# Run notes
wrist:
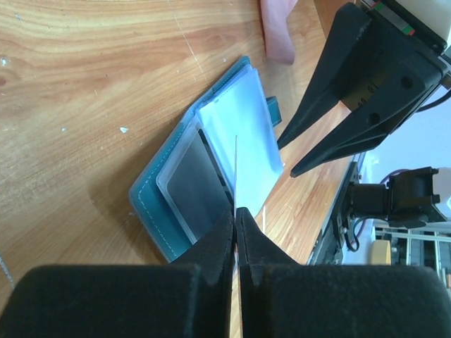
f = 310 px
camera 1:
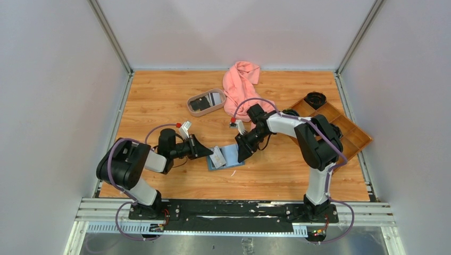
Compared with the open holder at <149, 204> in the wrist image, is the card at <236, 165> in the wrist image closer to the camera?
No.

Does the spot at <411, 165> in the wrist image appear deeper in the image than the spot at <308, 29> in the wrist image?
Yes.

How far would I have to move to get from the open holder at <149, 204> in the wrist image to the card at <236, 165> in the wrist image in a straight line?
87 mm.

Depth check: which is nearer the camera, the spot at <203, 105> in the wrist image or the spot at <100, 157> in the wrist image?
The spot at <100, 157> in the wrist image.

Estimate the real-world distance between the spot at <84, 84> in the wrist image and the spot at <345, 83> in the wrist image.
185 mm.

